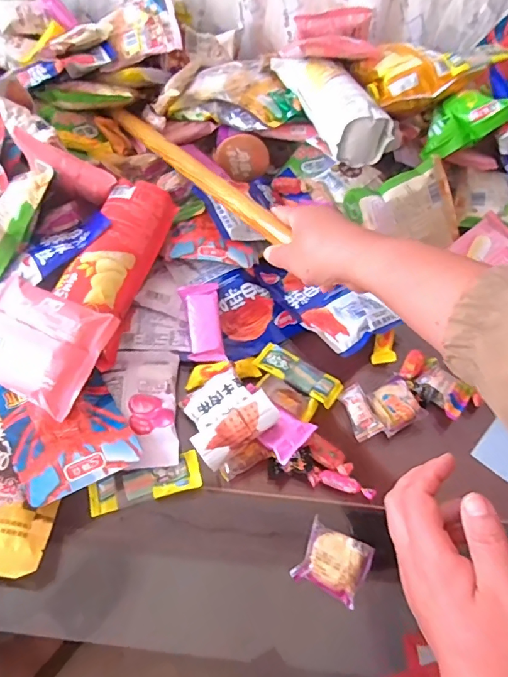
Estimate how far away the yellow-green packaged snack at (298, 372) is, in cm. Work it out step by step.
Edge pixels: (261, 351), (338, 398)
Real size ≈ 9.9 cm
Size in the image = √((338 − 261)² + (398 − 351)²) = 90 px
Focal length ≈ 460 px
Depth = focal length × real size / size in the image = 460 × 9.9 / 90 = 50.6 cm
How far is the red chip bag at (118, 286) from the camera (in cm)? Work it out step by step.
Edge pixels: (168, 194), (97, 365)
Real size ≈ 20.1 cm
Size in the image = √((168 − 97)² + (365 − 194)²) = 185 px
Depth = focal length × real size / size in the image = 460 × 20.1 / 185 = 50.0 cm
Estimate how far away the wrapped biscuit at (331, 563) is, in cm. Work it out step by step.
Edge pixels: (306, 548), (364, 579)
Real size ≈ 5.5 cm
Size in the image = √((364 − 306)² + (579 − 548)²) = 66 px
Depth = focal length × real size / size in the image = 460 × 5.5 / 66 = 38.3 cm
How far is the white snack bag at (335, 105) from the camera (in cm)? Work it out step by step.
Edge pixels: (299, 58), (374, 164)
Real size ≈ 16.9 cm
Size in the image = √((374 − 299)² + (164 − 58)²) = 130 px
Depth = focal length × real size / size in the image = 460 × 16.9 / 130 = 59.8 cm
